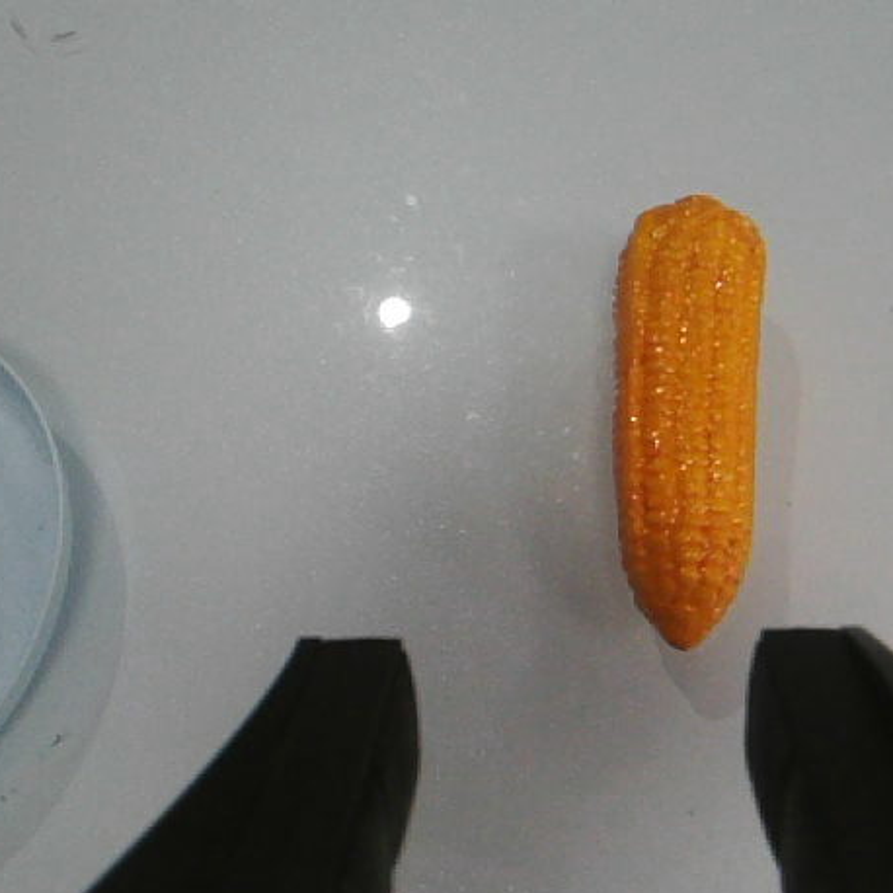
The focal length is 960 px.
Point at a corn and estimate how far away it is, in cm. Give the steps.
Pixel: (693, 258)
Edge pixels: (673, 644), (695, 196)
Span in pixels = sqrt((695 - 673)**2 + (644 - 196)**2) = 449 px
Actual span ~ 13.2 cm
Depth = focal length * actual span / span in pixels = 960 * 13.2 / 449 = 28.2 cm
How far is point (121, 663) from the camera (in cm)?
29.5
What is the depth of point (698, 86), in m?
0.359
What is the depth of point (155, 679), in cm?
29.2
